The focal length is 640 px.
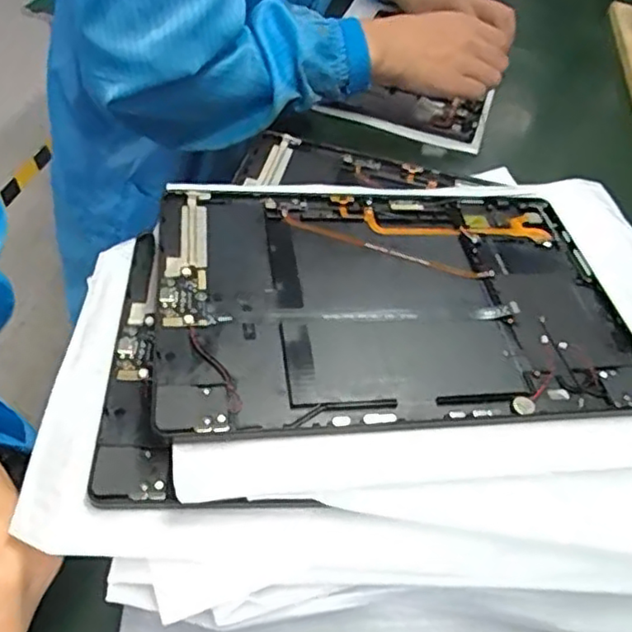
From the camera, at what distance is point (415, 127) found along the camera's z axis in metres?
0.578

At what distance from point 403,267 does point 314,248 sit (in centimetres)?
4.9

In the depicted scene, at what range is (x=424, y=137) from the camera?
57.2cm

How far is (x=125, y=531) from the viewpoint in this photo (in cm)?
25.3

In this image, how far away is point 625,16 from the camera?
2.321 feet

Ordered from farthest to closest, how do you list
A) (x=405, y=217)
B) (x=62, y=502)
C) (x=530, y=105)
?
1. (x=530, y=105)
2. (x=405, y=217)
3. (x=62, y=502)

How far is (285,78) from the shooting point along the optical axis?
49.1cm

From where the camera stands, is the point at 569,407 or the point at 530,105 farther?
the point at 530,105

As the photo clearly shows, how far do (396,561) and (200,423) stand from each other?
96 mm

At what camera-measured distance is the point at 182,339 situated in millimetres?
292

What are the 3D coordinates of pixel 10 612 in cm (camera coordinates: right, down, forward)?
(-10.4, 10.1, 22.7)

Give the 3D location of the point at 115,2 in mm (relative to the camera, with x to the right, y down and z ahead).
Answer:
(-136, -214, 422)

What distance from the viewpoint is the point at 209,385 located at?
0.903 feet

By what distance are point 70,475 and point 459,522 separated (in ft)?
0.514

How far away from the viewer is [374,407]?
0.915ft

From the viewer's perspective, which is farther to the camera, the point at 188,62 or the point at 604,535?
the point at 188,62

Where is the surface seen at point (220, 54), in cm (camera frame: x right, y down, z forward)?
(-7.0, -19.4, 46.2)

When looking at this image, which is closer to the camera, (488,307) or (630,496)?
(630,496)

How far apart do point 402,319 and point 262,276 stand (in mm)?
73

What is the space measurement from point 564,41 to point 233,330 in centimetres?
65.6

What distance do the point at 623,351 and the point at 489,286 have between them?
0.236 feet

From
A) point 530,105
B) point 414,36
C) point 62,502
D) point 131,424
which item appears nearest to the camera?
point 62,502

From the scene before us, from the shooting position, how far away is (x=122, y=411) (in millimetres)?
285
